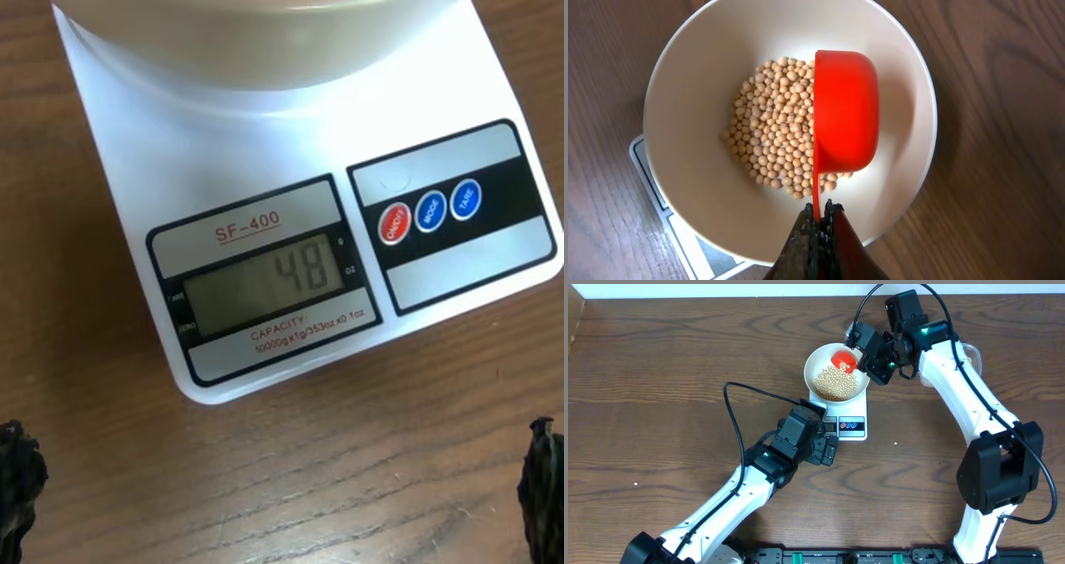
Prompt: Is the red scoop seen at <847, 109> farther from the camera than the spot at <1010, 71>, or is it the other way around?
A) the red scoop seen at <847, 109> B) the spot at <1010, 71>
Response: B) the spot at <1010, 71>

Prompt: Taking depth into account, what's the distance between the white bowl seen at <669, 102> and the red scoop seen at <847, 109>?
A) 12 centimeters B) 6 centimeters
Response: A) 12 centimeters

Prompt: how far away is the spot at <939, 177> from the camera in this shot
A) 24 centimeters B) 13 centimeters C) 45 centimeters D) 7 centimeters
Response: A) 24 centimeters

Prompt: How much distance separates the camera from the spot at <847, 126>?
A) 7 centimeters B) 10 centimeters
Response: B) 10 centimeters

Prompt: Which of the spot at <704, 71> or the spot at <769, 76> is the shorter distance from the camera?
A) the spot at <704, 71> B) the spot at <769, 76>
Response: A) the spot at <704, 71>

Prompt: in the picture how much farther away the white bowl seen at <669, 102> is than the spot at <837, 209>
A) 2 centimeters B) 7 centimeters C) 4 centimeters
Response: B) 7 centimeters

